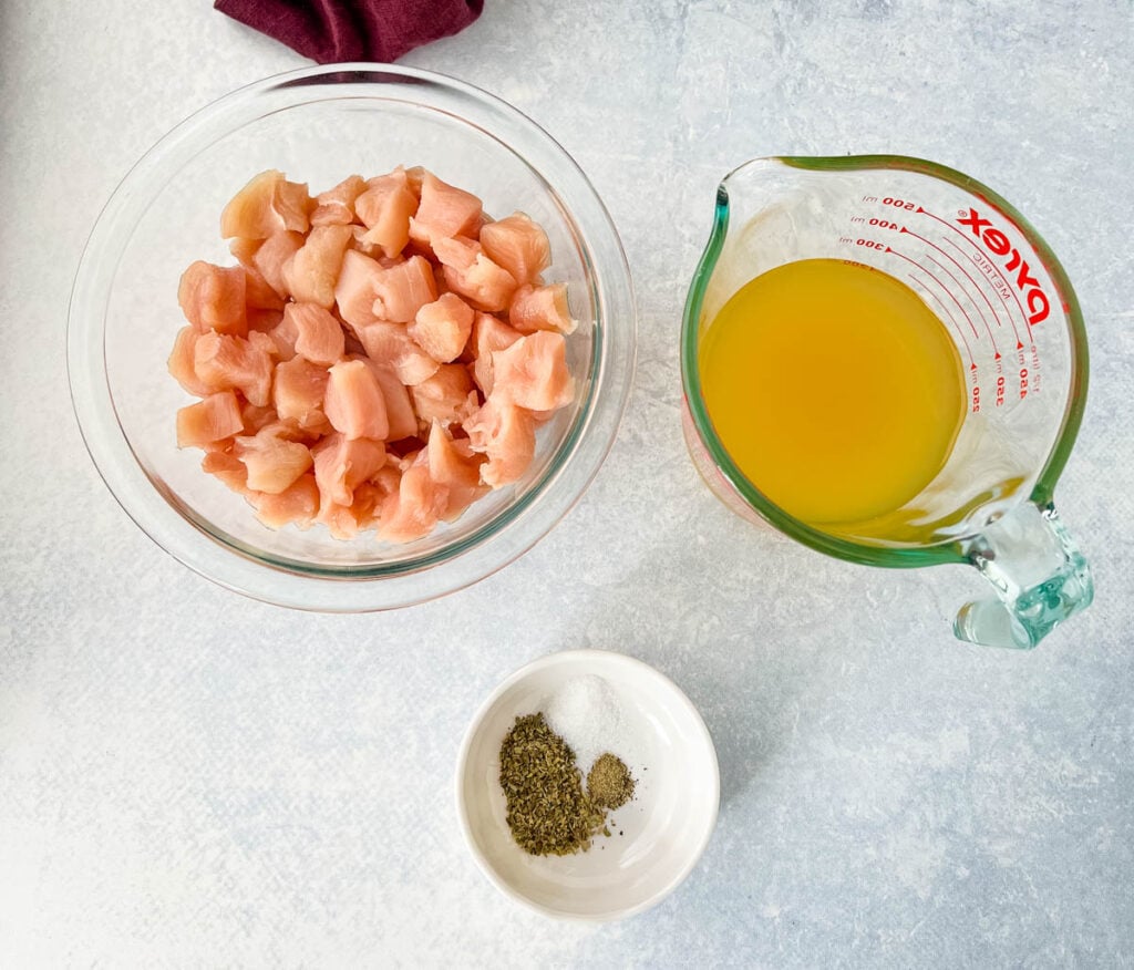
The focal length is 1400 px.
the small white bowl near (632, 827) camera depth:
0.465 m
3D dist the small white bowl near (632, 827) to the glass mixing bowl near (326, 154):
0.240 m
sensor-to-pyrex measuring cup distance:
0.423 m
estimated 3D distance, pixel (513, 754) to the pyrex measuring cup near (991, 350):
0.200 m
